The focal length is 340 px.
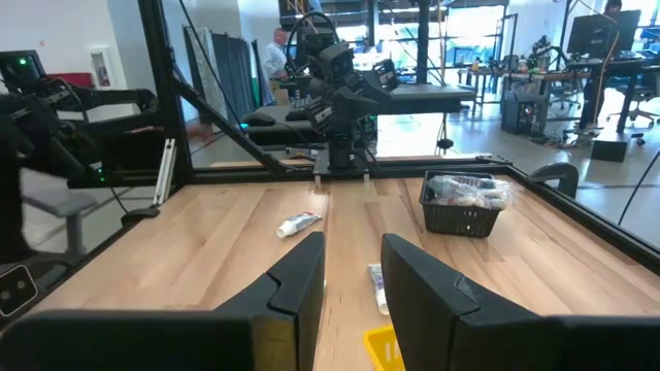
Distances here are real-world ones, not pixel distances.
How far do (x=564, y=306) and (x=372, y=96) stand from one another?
398 millimetres

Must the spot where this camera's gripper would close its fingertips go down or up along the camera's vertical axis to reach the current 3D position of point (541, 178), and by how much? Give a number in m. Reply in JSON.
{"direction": "up", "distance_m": 0.036}

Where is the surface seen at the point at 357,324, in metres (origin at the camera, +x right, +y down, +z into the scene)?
(0.030, 0.136, 0.334)

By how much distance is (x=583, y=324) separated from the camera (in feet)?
0.120

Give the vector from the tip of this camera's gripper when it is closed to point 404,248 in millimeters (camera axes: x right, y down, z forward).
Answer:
(11, -2, -18)

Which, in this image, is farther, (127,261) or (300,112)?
(300,112)

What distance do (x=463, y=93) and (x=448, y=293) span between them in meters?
1.140

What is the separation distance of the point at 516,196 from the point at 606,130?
4.498 meters

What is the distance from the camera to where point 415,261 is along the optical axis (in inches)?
3.28

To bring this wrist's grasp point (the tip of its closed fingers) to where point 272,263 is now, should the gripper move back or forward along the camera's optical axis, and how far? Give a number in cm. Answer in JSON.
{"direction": "forward", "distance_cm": 33.4}

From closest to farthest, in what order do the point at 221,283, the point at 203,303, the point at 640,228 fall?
the point at 203,303 → the point at 221,283 → the point at 640,228

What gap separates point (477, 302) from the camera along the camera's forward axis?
0.064 metres

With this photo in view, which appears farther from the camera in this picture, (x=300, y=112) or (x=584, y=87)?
(x=584, y=87)

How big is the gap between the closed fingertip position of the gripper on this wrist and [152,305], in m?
0.353

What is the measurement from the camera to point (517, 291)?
0.370 meters

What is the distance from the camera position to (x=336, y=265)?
435 millimetres

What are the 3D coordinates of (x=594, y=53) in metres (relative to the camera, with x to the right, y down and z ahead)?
(2.860, -1.442, 3.553)

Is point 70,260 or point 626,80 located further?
point 626,80

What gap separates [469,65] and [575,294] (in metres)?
4.306

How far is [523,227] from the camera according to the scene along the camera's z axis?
1.661ft

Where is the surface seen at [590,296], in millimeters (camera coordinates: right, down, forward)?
(283, 117, 358)

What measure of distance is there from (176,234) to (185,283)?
0.480 feet

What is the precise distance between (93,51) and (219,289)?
507.4 cm

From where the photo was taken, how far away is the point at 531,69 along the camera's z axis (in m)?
3.899

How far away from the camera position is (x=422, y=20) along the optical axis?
1.360 m

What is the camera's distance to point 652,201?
2.527 meters

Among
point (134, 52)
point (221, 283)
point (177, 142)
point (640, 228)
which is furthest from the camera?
point (134, 52)
